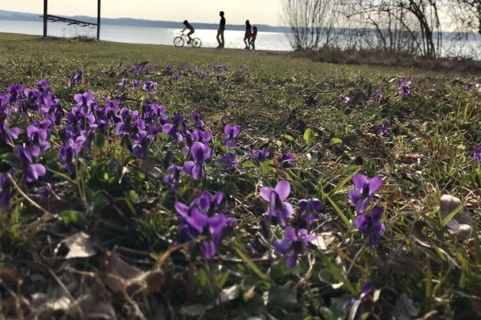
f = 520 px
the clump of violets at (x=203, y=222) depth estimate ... 27.9 centimeters
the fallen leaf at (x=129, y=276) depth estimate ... 28.4 centimeters
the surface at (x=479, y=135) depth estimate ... 41.9 centimeters
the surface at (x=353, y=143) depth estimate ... 39.2 centimeters
